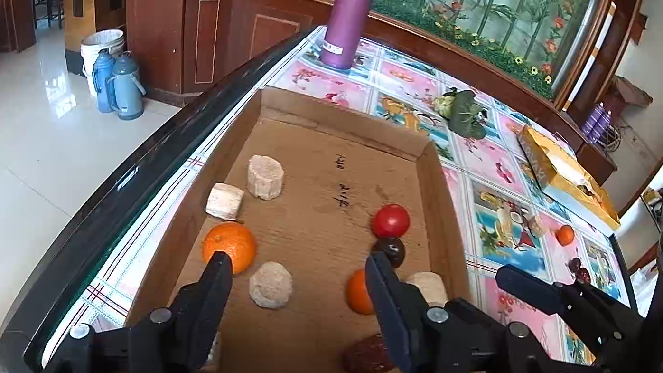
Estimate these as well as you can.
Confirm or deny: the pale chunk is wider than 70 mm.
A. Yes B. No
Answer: B. No
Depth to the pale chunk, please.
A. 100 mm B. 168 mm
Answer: B. 168 mm
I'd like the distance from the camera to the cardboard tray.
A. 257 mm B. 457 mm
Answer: A. 257 mm
